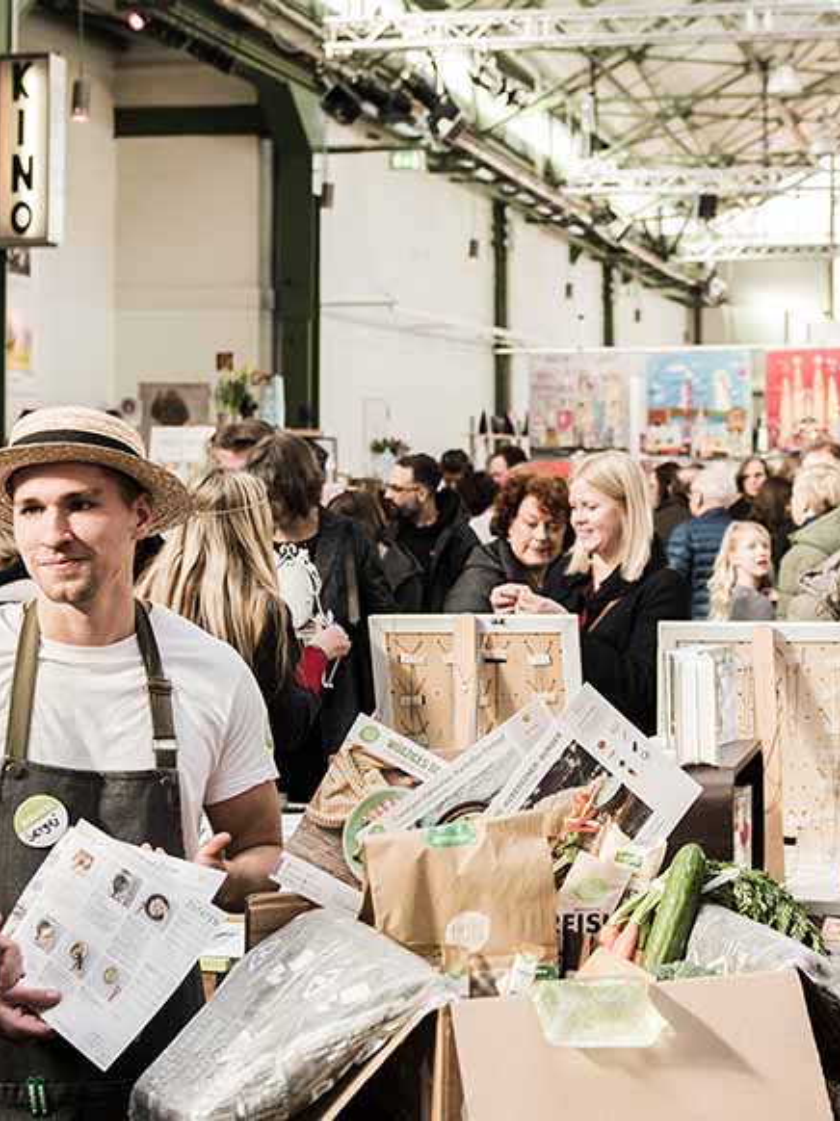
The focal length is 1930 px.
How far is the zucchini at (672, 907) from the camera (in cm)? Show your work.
Endpoints: (693, 844), (653, 971)
True size ≈ 16.3 cm
Apparent size = sqrt((693 - 653)^2 + (971 - 844)^2) = 133 px
Depth = focal length * true size / apparent size = 1930 * 16.3 / 133 = 236.5 cm
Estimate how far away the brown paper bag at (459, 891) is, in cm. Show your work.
Endpoints: (366, 891), (556, 891)
True size ≈ 23.6 cm
Apparent size = 556 - 366 = 190 px
Depth = focal length * true size / apparent size = 1930 * 23.6 / 190 = 239.7 cm
